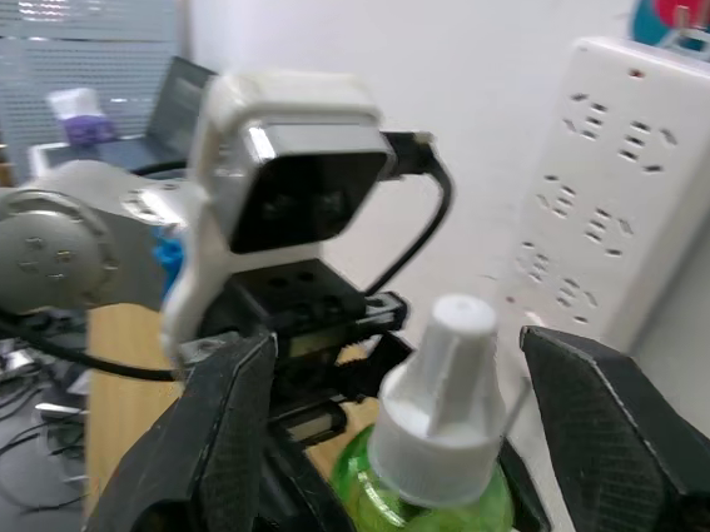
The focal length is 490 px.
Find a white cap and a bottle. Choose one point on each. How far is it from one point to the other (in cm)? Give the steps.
White cap: pixel (436, 437), depth ≈ 9.5 cm
Bottle: pixel (418, 483), depth ≈ 10.1 cm
Gap across the image ≈ 1.2 cm
Depth gap = 10.1 − 9.5 = 0.6 cm
Straight-line distance = √(gap across the image² + depth gap²) = √(1.2² + 0.6²) = 1.3 cm
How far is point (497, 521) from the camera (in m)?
0.110
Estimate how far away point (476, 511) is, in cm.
10.7
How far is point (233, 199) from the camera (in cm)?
13.6
